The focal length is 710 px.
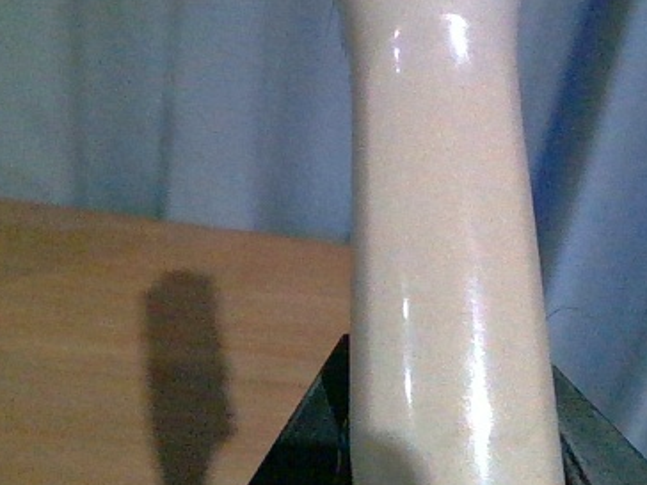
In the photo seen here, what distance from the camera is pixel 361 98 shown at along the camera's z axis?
92mm

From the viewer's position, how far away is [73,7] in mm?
626

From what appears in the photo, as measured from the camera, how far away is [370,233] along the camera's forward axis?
0.271ft

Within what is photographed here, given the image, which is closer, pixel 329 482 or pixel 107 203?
pixel 329 482

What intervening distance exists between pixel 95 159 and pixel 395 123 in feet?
2.198

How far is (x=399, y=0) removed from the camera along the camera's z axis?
91mm

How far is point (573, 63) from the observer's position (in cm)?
64.6

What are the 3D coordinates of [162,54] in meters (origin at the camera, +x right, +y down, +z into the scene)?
(-0.148, -0.175, 0.657)

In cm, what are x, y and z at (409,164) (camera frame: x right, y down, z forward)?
(1.0, -0.9, 8.3)

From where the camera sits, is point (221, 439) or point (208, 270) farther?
point (208, 270)

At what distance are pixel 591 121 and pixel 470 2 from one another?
59.2cm

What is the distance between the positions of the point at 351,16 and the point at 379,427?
56 millimetres

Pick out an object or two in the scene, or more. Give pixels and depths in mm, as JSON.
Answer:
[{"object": "smooth glossy beige tool handle", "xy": [434, 125], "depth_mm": 84}]

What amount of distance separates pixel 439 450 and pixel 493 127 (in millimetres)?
39

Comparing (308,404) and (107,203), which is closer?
(308,404)

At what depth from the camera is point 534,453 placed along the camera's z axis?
73mm

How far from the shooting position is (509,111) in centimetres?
8.8

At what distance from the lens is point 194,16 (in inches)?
24.88
